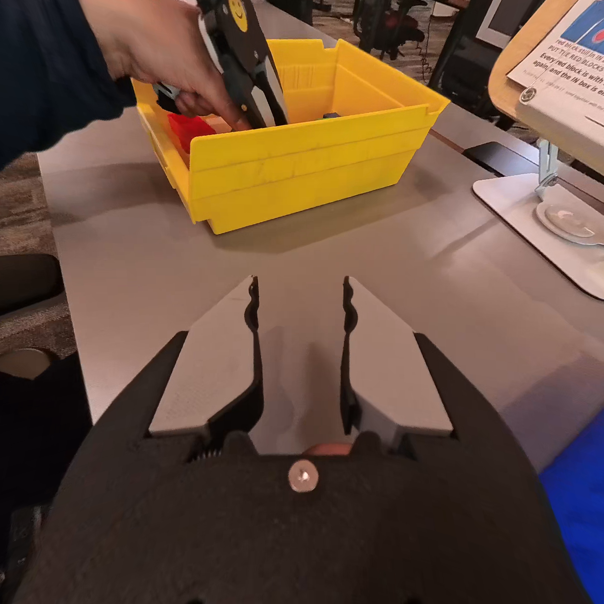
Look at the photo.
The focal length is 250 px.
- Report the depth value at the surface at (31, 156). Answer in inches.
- 59.3 inches
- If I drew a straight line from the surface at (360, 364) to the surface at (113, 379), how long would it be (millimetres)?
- 189 millimetres
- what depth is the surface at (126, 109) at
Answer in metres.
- 0.393 metres
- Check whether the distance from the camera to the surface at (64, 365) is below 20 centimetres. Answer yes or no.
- no
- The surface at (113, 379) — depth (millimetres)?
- 183 millimetres
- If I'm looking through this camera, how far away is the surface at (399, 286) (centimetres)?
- 26.0 centimetres
